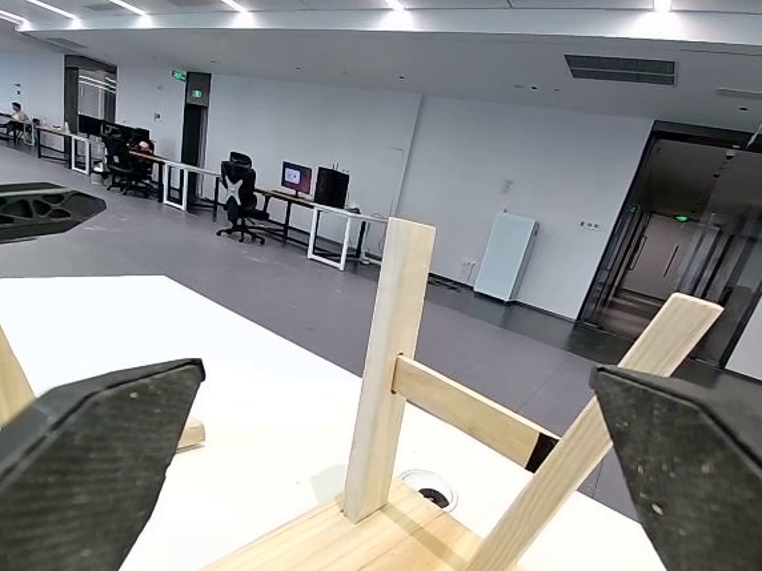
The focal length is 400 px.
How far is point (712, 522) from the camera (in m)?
0.06
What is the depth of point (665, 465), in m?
0.07
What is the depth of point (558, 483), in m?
0.21
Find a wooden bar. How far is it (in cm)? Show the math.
Pixel: (406, 258)
Endpoints: (362, 518), (412, 222)
Apparent size = √((412 − 362)² + (518 − 222)²) = 300 px
True size ≈ 21.1 cm
Distance from the camera = focal length × true size / apparent size = 400 × 21.1 / 300 = 28.1 cm
